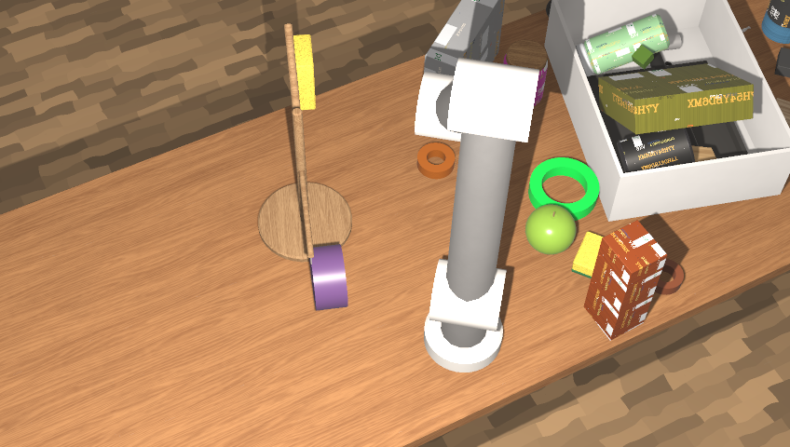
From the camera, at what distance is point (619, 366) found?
2918 millimetres

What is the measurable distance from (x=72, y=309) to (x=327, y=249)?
41.8cm

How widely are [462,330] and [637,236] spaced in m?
0.288

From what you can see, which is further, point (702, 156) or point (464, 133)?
point (702, 156)

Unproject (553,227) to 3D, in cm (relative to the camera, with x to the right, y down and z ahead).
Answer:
(24.9, 0.7, 195.5)

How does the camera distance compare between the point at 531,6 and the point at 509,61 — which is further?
the point at 531,6

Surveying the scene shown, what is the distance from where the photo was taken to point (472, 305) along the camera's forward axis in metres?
1.768

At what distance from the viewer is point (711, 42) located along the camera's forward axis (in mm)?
2258

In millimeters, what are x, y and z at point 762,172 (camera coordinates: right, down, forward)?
(596, -82, 2023)

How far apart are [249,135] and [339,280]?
419 mm

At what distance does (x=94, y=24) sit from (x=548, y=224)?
78.23 inches

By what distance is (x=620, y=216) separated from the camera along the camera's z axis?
204.6 centimetres

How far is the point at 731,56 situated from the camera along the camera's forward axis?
2.179 meters

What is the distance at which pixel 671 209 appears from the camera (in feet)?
6.751

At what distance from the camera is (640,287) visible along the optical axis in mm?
1821

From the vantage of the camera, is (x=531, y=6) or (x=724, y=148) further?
(x=531, y=6)

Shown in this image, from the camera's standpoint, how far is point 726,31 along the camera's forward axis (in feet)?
7.171
